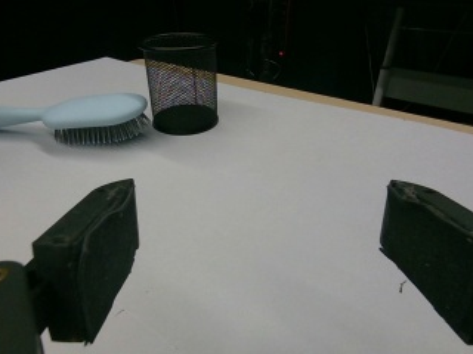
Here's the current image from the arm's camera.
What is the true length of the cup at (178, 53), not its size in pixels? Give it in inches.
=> 4.9 inches
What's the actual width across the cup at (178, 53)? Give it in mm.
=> 74 millimeters
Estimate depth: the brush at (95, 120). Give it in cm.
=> 33.3 centimeters
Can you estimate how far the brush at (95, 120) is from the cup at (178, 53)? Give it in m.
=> 0.110 meters
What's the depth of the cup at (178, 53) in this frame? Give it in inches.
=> 12.8 inches
